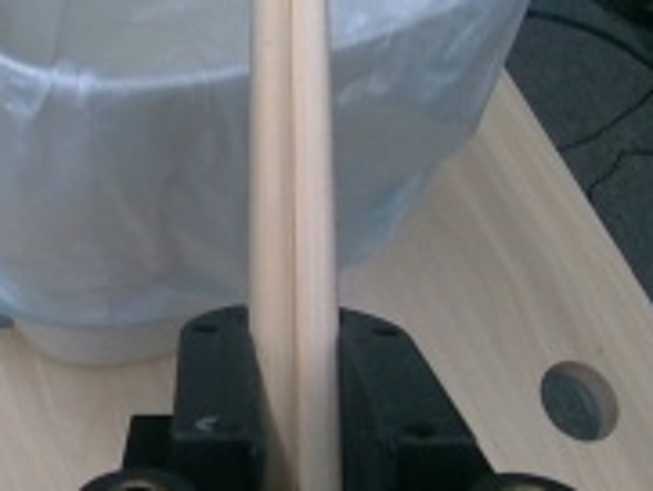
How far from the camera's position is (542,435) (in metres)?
0.46

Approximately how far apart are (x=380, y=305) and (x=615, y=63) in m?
1.38

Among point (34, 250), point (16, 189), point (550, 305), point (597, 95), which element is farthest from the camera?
point (597, 95)

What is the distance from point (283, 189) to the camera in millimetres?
109

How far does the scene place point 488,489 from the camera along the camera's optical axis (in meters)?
0.07

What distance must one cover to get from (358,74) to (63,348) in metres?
0.22

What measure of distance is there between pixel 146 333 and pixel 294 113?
0.909 feet

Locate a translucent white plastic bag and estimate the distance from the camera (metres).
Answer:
[131, 81], 0.197 metres

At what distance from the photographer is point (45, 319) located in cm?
30.4

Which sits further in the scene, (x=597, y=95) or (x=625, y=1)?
(x=625, y=1)

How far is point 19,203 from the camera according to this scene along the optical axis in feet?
0.73

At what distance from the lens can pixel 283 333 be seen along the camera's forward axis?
98 millimetres

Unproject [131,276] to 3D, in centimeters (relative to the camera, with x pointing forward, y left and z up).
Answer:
(27.8, 7.1, -1.1)

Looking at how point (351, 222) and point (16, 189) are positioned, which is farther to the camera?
point (351, 222)

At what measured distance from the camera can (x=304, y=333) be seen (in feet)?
0.32

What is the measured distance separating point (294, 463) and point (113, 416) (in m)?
0.33

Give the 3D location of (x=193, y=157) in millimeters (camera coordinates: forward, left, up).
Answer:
(222, 38, 25)

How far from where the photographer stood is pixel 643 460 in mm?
475
